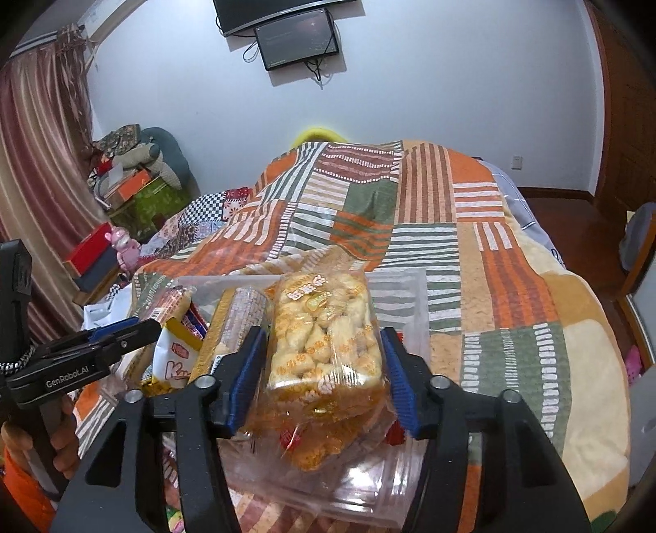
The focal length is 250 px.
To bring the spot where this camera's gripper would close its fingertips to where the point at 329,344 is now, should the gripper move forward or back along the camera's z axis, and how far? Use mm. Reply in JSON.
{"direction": "back", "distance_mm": 30}

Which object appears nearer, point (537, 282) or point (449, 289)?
point (537, 282)

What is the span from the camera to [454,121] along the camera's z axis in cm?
110.6

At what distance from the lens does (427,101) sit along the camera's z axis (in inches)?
41.70

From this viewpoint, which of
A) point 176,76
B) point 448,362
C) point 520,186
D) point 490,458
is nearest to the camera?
point 490,458

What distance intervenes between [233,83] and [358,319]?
1566mm

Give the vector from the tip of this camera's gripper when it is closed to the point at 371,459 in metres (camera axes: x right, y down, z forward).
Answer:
(0.033, 0.089, 0.004)

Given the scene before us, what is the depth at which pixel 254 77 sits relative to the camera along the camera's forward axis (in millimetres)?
1068

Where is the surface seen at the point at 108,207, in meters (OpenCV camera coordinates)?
(-1.382, -0.420, 1.177)

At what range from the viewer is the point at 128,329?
0.472ft

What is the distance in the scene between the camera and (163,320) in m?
0.181

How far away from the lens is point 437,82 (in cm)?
96.6

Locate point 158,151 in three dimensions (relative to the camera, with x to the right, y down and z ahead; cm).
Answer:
(-103.9, -77.4, 124.7)

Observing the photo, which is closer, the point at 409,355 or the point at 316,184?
the point at 409,355

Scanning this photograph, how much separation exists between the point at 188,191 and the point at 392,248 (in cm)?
164.2

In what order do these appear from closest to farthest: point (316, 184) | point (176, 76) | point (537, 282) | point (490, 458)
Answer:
point (490, 458) → point (537, 282) → point (316, 184) → point (176, 76)

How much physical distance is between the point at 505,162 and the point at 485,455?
1767mm

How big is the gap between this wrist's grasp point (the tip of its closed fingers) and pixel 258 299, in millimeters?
62

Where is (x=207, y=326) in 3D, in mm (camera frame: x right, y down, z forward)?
(-105, 50, 214)

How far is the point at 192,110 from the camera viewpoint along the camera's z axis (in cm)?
120.3

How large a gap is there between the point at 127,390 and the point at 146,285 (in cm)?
23.1

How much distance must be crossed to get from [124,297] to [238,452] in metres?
0.726

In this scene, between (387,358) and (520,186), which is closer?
(387,358)

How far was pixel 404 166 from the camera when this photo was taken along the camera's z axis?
1.685 feet

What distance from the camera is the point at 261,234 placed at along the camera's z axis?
0.466m

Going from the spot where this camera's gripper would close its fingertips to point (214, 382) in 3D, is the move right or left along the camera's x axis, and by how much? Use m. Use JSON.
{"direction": "left", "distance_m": 0.036}

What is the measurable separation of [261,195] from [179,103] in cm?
134.0
